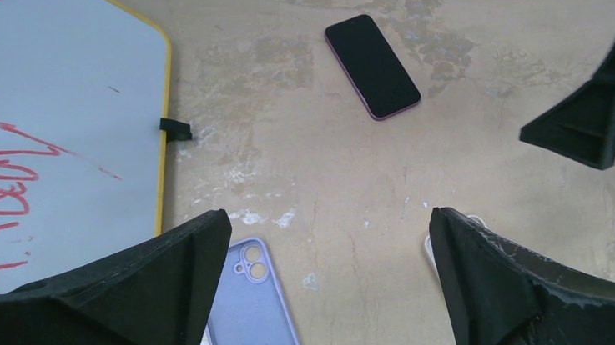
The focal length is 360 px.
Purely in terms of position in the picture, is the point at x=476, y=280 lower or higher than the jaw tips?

Lower

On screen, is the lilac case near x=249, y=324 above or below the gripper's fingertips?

Below

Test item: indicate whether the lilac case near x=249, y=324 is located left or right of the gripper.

Left

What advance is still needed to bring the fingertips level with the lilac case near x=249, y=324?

2.9 cm

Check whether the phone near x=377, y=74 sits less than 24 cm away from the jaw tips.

Nope

